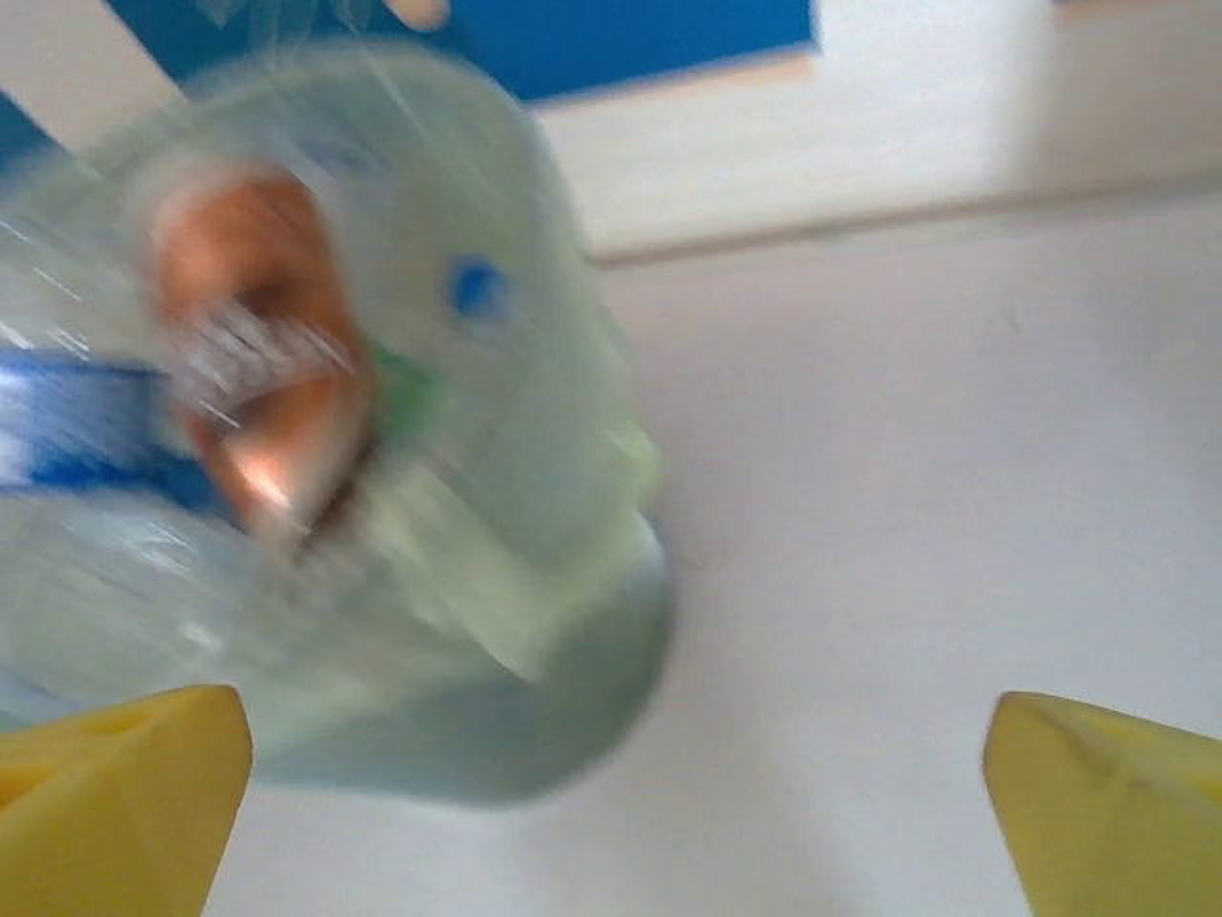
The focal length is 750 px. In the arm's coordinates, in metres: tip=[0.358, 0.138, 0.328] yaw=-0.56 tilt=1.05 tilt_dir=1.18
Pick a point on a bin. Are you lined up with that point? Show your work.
Bin: at (499, 633)
Spot straight below the gripper: (792, 872)
Offset right in the image: about -0.055 m
Offset up in the image: about 0.044 m
Image right, in the arm's axes = (cos(yaw), sin(yaw)) = (cos(-0.56), sin(-0.56)) = (0.847, -0.531)
Image up, in the arm's axes = (-sin(yaw), cos(yaw)) = (0.531, 0.847)
Move = offset right * image right + offset up * image up = -0.055 * (0.847, -0.531) + 0.044 * (0.531, 0.847) = (-0.023, 0.066) m
Goal = tip + move = (0.358, 0.138) + (-0.023, 0.066) = (0.335, 0.204) m
Distance to move = sqrt((-0.023)^2 + 0.066^2) = 0.070 m
Lined up (within 0.02 m)? 0.070 >= 0.02, so no
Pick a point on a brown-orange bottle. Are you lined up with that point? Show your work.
Brown-orange bottle: at (270, 365)
Spot straight below the gripper: (792, 872)
Offset right in the image: about -0.115 m
Offset up in the image: about 0.113 m
Image right, in the arm's axes = (cos(yaw), sin(yaw)) = (cos(-0.56), sin(-0.56)) = (0.847, -0.531)
Image up, in the arm's axes = (-sin(yaw), cos(yaw)) = (0.531, 0.847)
Move = offset right * image right + offset up * image up = -0.115 * (0.847, -0.531) + 0.113 * (0.531, 0.847) = (-0.037, 0.157) m
Goal = tip + move = (0.358, 0.138) + (-0.037, 0.157) = (0.321, 0.295) m
Distance to move = sqrt((-0.037)^2 + 0.157^2) = 0.161 m
Lined up (within 0.02 m)? 0.161 >= 0.02, so no
